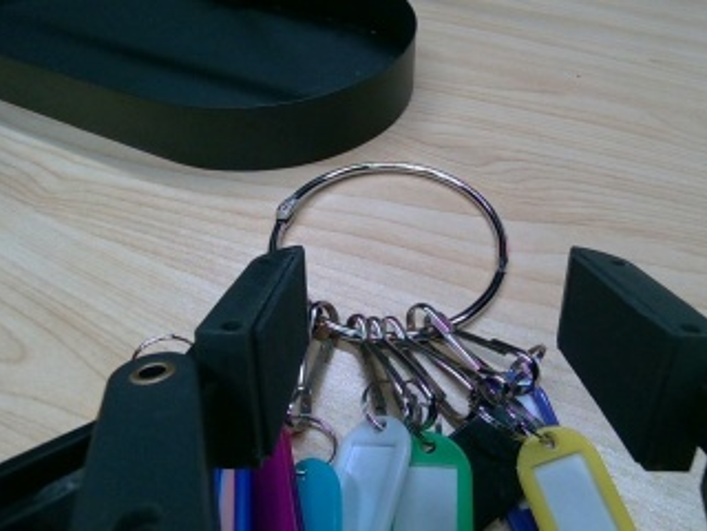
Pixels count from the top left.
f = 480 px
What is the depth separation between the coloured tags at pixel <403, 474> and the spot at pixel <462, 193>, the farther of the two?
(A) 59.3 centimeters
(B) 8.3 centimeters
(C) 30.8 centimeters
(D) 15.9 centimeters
B
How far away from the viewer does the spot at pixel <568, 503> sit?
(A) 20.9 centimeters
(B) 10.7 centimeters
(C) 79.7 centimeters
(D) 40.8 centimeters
B
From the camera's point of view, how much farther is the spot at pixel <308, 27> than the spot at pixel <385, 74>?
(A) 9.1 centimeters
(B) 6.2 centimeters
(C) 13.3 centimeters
A
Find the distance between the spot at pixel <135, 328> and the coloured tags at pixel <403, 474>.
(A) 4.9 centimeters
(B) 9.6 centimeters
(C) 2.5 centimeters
B
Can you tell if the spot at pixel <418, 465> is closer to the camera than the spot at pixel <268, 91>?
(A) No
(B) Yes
B
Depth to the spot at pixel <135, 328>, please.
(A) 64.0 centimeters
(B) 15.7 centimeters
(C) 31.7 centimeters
B
